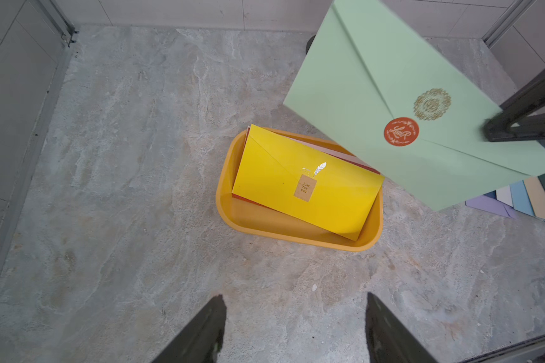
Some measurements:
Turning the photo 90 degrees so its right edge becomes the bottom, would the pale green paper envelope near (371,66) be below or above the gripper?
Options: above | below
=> below
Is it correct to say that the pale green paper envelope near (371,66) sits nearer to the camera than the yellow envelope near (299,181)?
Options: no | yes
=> yes
